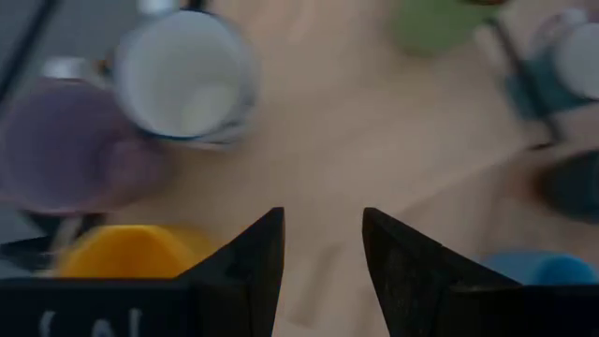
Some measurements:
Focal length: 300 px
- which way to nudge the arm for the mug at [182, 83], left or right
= left
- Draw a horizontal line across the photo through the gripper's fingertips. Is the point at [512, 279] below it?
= yes
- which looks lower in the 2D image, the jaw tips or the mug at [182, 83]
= the jaw tips
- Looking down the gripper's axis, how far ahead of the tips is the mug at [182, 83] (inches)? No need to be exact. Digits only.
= 4
